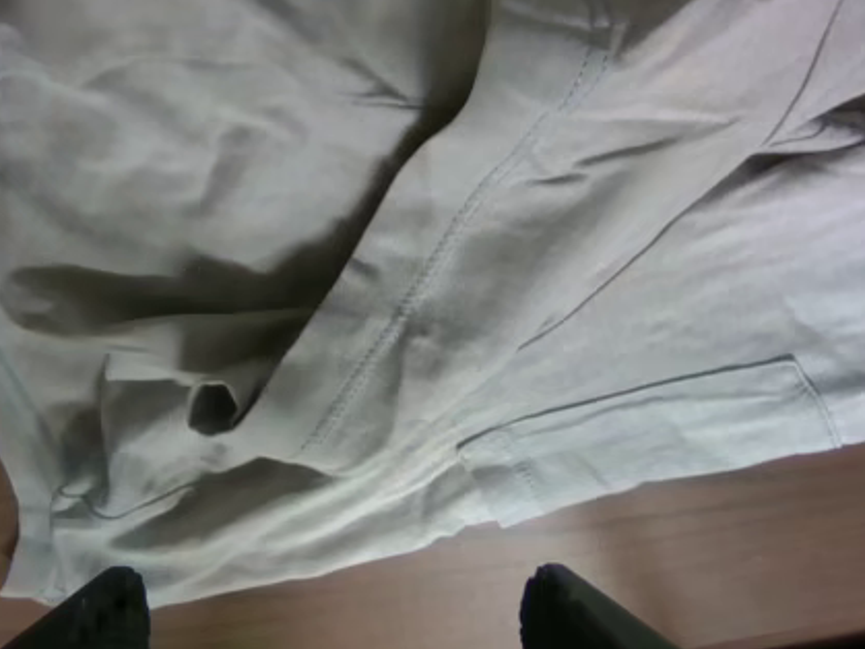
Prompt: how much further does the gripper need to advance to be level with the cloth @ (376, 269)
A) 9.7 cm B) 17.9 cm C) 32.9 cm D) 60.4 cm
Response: A

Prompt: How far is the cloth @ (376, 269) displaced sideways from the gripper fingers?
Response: right by 1.1 cm

